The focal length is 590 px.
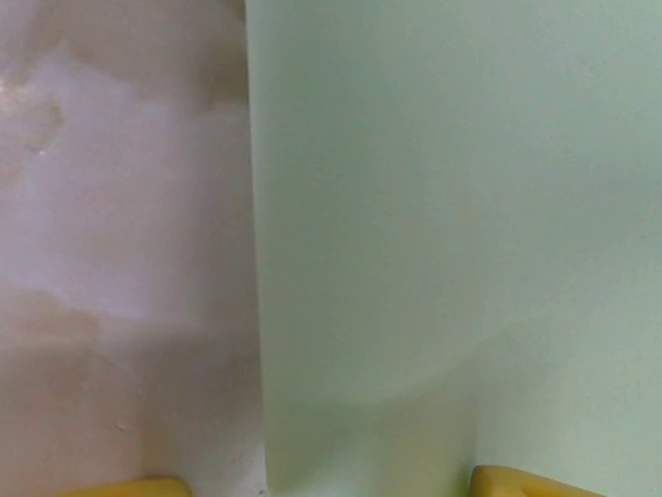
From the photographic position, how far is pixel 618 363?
0.332ft

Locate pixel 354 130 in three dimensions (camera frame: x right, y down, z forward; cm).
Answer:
(0.3, -1.5, 7.4)

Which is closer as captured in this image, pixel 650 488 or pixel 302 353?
pixel 302 353

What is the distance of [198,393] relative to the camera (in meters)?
0.082

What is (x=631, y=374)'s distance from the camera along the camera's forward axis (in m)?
0.103

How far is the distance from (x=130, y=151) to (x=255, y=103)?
0.016m

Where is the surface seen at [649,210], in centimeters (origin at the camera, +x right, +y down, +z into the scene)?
(4.9, -0.6, 9.2)

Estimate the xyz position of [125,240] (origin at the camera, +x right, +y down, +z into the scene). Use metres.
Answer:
(-0.025, -0.001, 0.072)

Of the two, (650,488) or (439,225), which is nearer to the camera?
(439,225)

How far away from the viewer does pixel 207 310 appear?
0.078 m

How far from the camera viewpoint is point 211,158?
7.2cm

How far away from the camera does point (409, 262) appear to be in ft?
0.267

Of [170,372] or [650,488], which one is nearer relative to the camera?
[170,372]

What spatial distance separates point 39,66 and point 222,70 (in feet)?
0.065

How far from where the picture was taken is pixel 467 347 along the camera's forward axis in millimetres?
89

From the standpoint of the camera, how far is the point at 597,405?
103 mm

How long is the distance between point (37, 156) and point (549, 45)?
0.065 m

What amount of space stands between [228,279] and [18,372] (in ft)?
0.097

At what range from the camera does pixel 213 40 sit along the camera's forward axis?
0.068 meters
